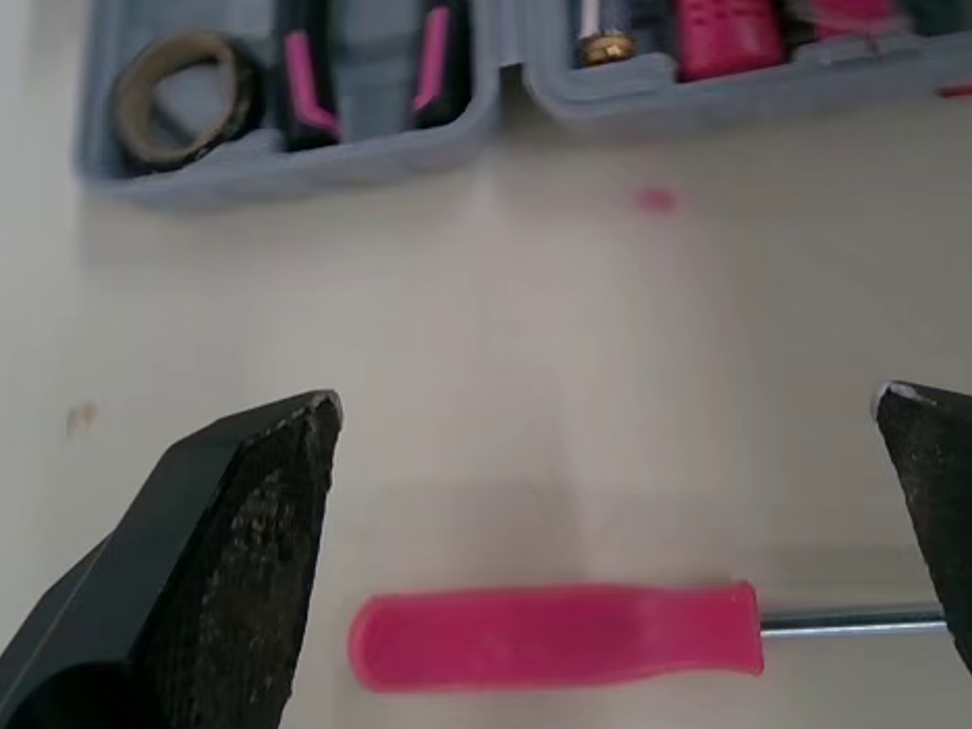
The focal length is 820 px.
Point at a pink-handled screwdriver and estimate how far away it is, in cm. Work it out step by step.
Pixel: (553, 638)
Edges: (644, 589), (648, 676)
Size in the image = √((648 - 644)² + (676 - 589)²) = 87 px
Physical size ≈ 1.6 cm
Distance from the camera = focal length · physical size / size in the image = 820 · 1.6 / 87 = 15.1 cm
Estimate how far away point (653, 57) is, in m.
0.185
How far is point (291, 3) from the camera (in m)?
0.205
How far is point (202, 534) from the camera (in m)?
0.064
